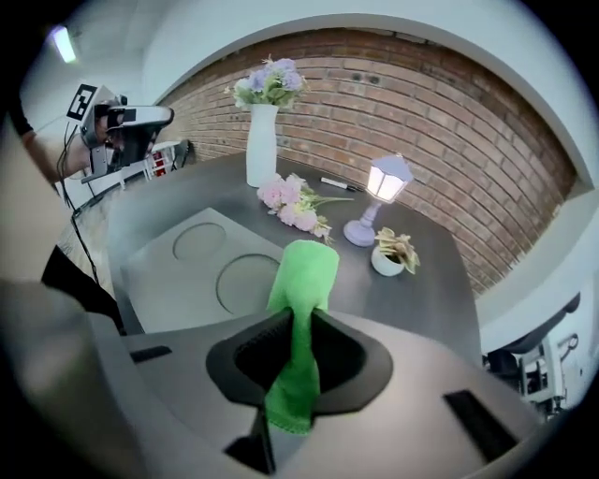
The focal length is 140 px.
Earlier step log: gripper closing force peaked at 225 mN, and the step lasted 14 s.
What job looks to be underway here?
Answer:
Possibly wiping down the table
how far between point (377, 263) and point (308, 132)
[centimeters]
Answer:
The distance is about 66.1 cm.
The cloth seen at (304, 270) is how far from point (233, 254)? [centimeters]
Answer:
10.8 cm
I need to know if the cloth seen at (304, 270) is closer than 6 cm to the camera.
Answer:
no
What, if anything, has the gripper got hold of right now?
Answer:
The gripper is holding a green cloth.
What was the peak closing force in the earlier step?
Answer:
225 mN
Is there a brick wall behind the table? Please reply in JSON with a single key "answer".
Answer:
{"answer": "yes"}
